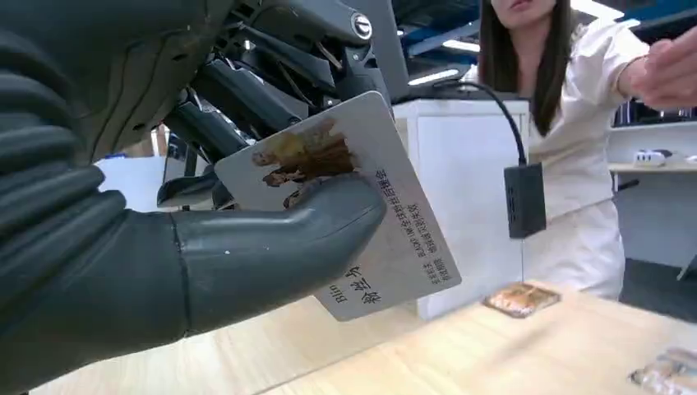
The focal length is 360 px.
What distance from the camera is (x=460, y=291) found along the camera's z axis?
43.1 centimetres

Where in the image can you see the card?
(403, 239)

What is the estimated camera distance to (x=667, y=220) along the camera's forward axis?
1.758m

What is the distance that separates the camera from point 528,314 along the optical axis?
0.379 m

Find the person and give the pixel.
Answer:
(567, 123)

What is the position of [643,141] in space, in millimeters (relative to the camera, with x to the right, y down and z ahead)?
(1431, -314, 1754)

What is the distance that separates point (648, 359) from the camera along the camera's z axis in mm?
297

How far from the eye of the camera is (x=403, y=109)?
1.223 feet

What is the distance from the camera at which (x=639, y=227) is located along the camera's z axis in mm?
1854

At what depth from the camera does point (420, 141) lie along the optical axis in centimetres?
37.7

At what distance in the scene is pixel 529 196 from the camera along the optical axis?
32.3cm
